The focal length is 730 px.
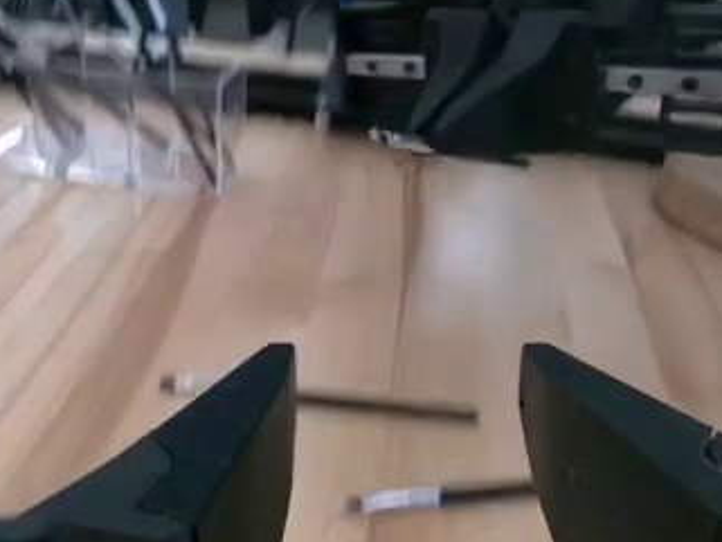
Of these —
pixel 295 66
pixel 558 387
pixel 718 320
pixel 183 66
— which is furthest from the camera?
pixel 295 66

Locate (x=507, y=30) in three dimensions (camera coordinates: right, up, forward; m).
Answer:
(0.056, 0.093, 0.280)

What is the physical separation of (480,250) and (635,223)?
12.6 cm

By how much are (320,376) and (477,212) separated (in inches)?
7.94

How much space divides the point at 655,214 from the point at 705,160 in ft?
0.17

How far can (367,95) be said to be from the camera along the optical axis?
35.0cm

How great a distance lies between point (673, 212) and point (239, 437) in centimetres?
49.3

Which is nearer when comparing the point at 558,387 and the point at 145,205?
the point at 558,387

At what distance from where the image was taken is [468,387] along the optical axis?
1.137ft

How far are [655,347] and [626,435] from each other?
33.9 centimetres

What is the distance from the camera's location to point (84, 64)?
0.45 meters

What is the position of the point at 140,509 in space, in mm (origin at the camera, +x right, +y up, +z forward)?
(-18, -20, 61)

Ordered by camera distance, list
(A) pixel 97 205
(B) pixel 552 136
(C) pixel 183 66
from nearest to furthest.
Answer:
(B) pixel 552 136
(A) pixel 97 205
(C) pixel 183 66

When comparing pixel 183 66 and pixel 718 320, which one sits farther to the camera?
pixel 183 66

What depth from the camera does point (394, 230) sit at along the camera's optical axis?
1.527ft

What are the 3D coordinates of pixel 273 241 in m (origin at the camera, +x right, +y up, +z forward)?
(-0.054, 0.018, 0.442)

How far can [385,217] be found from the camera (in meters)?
0.48

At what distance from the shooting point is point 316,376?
1.131ft

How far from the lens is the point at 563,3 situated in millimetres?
280

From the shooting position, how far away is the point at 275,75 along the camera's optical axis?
65.6cm

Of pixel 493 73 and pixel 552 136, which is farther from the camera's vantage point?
pixel 552 136

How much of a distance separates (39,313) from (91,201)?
4.78 inches

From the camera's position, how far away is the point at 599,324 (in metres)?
0.40
